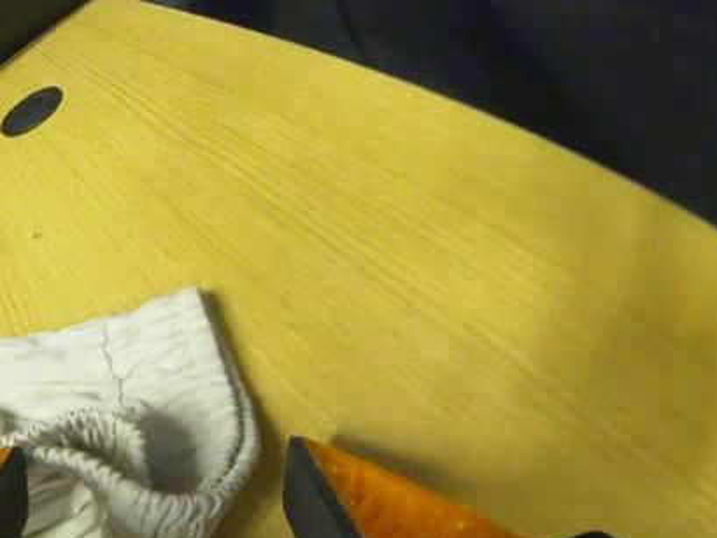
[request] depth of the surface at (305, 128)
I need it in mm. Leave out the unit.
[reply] 300
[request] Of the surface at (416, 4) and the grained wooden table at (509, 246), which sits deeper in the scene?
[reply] surface at (416, 4)
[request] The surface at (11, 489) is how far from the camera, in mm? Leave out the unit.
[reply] 112
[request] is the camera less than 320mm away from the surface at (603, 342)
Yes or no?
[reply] yes
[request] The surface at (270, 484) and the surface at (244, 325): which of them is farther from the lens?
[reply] surface at (244, 325)
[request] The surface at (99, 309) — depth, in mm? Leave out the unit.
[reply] 248
